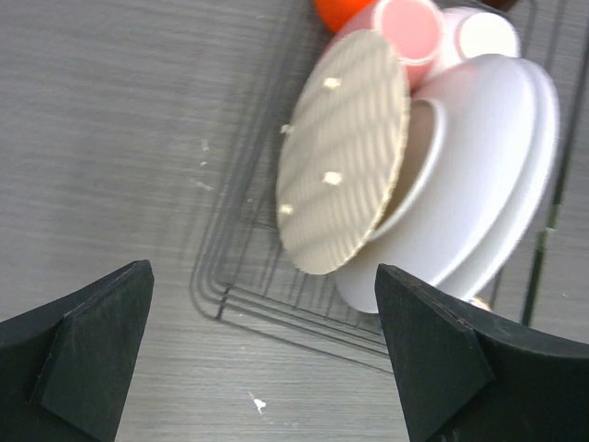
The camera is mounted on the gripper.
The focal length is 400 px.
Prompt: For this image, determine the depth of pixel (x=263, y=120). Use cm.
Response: 39.3 cm

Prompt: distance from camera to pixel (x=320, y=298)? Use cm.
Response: 38.8 cm

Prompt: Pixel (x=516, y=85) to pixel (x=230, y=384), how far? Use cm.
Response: 31.7 cm

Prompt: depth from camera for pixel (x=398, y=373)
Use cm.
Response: 12.8 cm

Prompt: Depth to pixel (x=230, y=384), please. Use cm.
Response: 36.1 cm

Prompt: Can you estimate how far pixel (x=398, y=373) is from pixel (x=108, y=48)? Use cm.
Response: 37.9 cm

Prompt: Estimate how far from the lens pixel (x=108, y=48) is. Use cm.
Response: 36.5 cm

